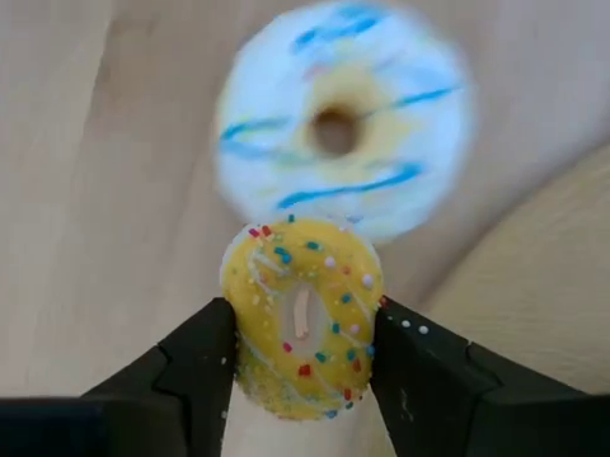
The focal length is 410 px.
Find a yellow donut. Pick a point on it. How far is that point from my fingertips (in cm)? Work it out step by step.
Where the fingertips would meet: pixel (294, 305), depth ≈ 11.0 cm
Yellow donut: pixel (301, 274), depth ≈ 9.9 cm
Forward = object depth − fingertip depth = 9.9 − 11.0 = -1.1 cm
Right of the fingertips ≈ 0.1 cm
Down from the fingertips ≈ -0.9 cm
Distance = √(forward² + right² + down²) = √((-1.1)² + 0.1² + (-0.9)²) = 1.4 cm
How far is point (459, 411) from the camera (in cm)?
6.1
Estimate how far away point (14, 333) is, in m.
0.176
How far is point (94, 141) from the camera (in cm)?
16.6
